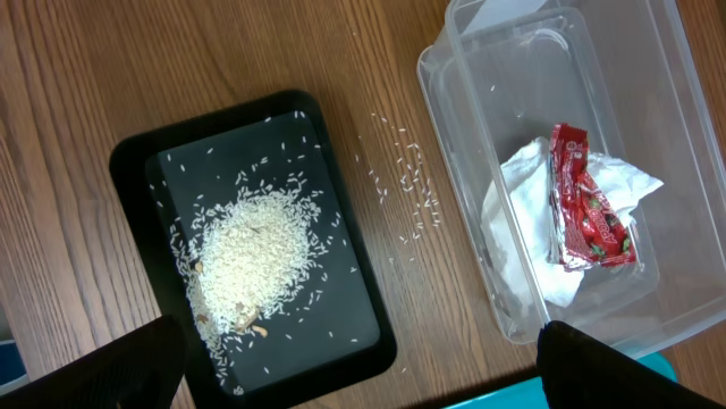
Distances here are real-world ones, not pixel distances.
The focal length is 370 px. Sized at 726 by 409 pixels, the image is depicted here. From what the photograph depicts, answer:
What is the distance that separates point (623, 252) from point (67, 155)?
0.52 m

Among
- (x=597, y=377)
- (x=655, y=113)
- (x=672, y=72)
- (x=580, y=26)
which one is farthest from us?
(x=580, y=26)

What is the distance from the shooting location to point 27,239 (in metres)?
0.34

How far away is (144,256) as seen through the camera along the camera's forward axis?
31.9cm

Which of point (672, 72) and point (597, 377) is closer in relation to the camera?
point (597, 377)

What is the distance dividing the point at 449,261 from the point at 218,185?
9.59 inches

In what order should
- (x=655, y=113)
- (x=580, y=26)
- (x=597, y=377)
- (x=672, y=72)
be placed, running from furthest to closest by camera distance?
(x=580, y=26) > (x=655, y=113) > (x=672, y=72) > (x=597, y=377)

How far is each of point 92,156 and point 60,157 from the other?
0.092ft

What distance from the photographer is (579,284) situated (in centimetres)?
36.3

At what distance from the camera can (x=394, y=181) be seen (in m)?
0.38

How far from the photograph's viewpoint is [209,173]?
1.156 ft

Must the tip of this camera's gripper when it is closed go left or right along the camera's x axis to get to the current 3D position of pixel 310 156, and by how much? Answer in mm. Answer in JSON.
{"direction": "left", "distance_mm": 52}

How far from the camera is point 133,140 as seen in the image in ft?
1.02

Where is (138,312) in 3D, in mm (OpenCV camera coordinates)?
(-217, 102, 351)

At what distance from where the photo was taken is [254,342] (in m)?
0.36

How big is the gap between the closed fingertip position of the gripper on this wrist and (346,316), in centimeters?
28.7

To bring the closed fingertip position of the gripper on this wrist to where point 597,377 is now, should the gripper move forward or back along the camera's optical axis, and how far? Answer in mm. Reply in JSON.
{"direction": "back", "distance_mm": 22}

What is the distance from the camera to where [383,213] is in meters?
0.38

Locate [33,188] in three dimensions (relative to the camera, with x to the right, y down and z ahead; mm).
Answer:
(-308, -17, 339)

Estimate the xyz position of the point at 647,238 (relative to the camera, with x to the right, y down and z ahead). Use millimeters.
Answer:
(304, 34, 393)

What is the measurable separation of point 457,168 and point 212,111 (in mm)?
249

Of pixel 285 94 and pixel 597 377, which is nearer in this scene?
pixel 597 377

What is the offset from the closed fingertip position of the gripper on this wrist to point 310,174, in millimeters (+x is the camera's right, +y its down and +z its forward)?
(-52, -65, 267)

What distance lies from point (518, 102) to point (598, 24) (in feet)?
0.36

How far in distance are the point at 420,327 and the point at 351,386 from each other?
0.09 m

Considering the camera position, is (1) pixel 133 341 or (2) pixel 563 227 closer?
(1) pixel 133 341

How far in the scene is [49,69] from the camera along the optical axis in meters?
0.34
